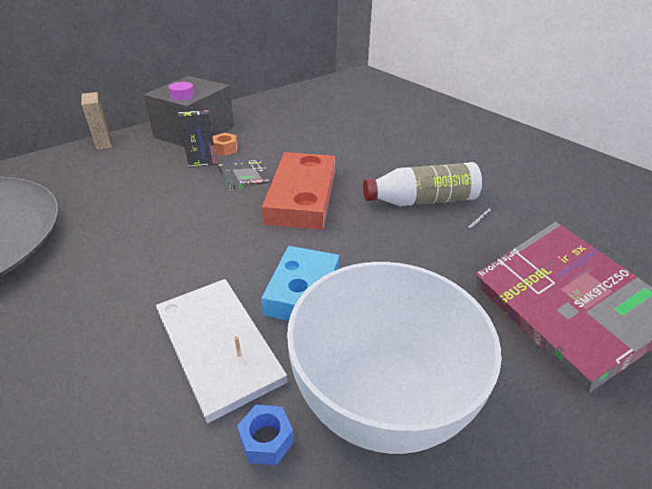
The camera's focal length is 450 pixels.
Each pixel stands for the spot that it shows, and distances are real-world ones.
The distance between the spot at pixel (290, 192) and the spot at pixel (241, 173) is 0.121 m.
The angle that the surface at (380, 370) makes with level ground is 0°.
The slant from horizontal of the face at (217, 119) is 90°.
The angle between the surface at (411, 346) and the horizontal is 52°.
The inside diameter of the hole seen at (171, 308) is 0.012 m.
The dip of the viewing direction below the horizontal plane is 39°.
